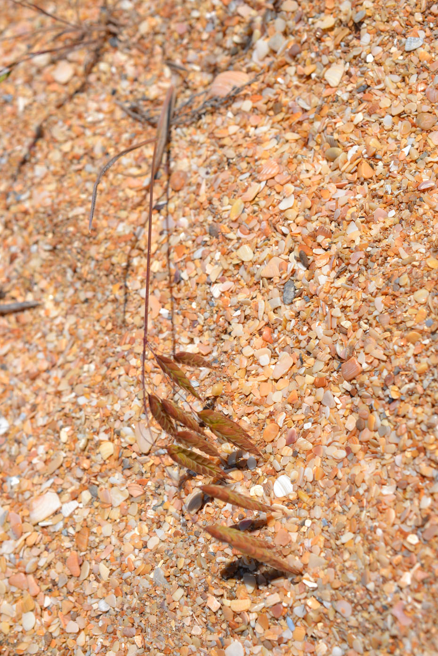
sensor-to-bromus grass specimen distance (inches)	7.6
